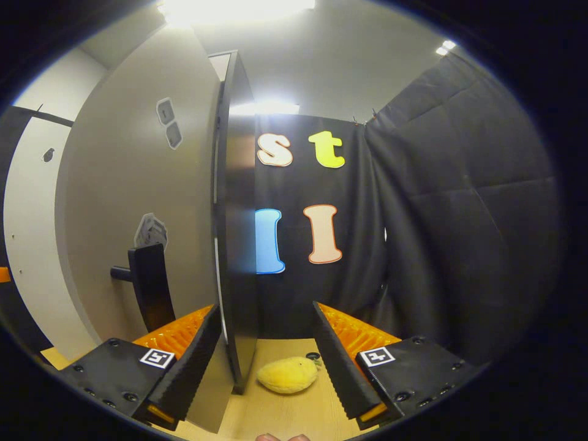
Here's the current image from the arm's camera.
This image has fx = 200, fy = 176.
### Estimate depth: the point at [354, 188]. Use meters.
It's 1.032 m away.

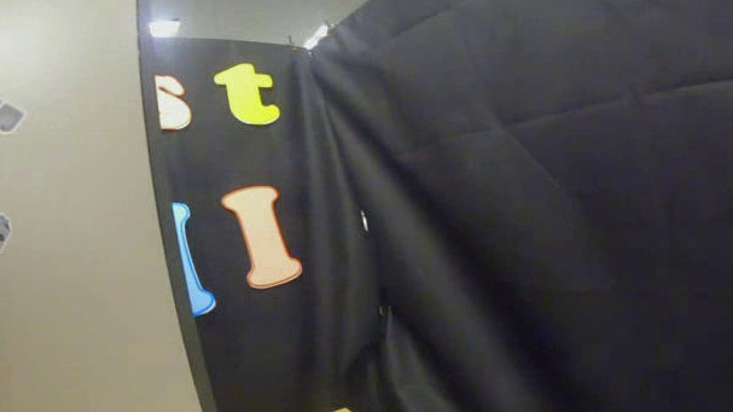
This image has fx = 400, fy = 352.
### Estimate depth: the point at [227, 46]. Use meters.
It's 1.168 m away.

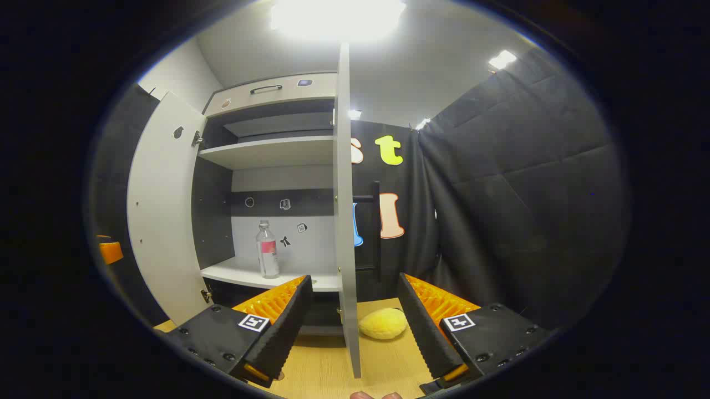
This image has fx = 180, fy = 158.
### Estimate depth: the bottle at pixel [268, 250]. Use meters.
It's 0.481 m away.

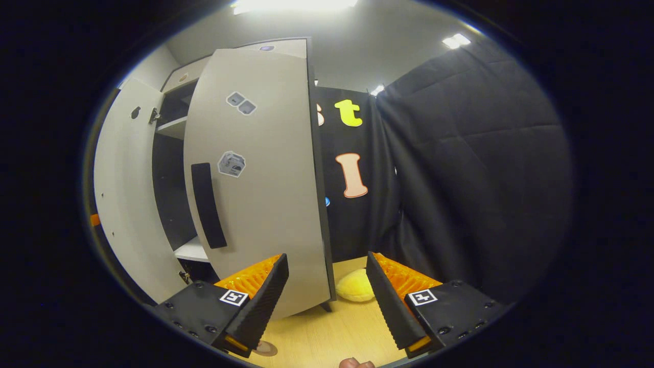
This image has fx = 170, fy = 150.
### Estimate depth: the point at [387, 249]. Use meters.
It's 1.077 m away.

